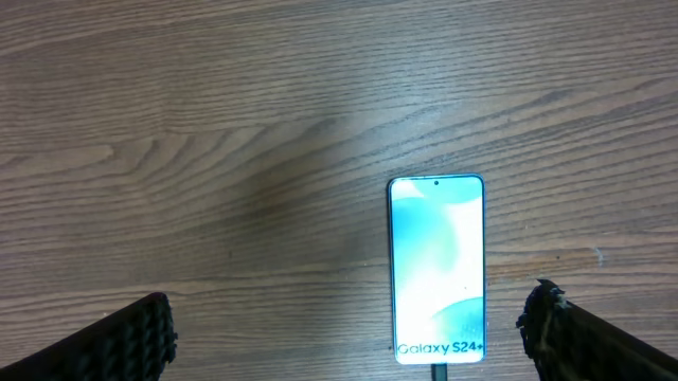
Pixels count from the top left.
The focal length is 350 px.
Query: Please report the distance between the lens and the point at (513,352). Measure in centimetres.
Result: Maybe 29.3 cm.
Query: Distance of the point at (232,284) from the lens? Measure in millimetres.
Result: 294 mm.
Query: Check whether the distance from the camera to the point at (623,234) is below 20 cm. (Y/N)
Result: N
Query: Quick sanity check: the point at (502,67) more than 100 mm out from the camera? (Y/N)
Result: Y
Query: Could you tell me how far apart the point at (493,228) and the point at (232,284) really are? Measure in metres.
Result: 0.223 m
